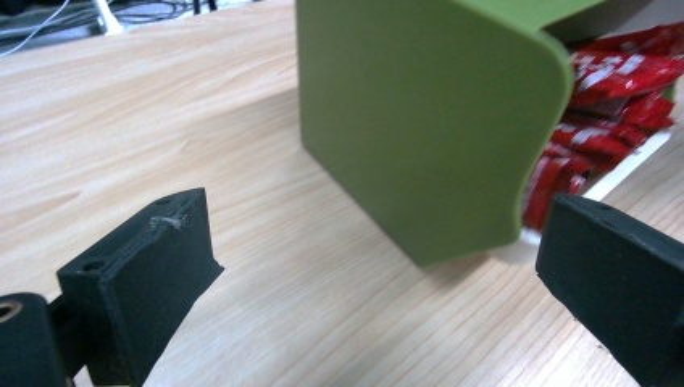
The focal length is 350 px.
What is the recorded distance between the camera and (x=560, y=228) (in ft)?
0.261

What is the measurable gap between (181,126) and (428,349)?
21.8 centimetres

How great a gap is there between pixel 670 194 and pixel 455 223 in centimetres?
19.5

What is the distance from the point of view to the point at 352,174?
0.668 ft

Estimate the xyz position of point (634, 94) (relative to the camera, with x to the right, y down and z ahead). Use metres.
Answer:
(0.123, -0.042, 0.146)

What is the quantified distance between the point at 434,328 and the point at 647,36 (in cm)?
16.8

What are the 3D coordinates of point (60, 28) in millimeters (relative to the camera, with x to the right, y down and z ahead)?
(-1204, -709, 1486)

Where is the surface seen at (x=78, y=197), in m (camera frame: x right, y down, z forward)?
(-0.158, 0.002, 0.207)

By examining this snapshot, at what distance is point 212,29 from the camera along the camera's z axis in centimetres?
34.7

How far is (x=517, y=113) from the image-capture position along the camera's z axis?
104 millimetres

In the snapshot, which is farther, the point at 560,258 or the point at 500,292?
the point at 500,292

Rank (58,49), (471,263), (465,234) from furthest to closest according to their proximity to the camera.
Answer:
(58,49)
(471,263)
(465,234)

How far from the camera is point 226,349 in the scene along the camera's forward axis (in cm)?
16.0

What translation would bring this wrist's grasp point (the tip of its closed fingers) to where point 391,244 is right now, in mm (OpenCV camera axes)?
(18, 21, 86)

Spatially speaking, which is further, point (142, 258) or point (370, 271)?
point (370, 271)

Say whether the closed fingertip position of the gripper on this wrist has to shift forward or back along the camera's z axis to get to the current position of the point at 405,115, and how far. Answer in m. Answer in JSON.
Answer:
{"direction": "forward", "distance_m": 0.032}

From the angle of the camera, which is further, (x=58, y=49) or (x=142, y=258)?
(x=58, y=49)

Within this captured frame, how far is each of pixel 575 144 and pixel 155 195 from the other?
0.224m

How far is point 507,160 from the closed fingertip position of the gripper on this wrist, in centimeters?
4.8

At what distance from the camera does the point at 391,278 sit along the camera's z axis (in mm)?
187

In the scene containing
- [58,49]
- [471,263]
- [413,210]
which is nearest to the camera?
[413,210]

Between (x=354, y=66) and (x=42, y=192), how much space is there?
0.199 meters

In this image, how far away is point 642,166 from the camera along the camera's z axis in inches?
9.96

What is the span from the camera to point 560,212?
0.260 ft

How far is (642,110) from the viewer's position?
15.5 centimetres

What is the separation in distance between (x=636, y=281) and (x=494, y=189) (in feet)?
0.204

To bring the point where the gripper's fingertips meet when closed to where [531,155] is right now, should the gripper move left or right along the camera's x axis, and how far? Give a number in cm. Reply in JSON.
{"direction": "right", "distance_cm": 4.8}
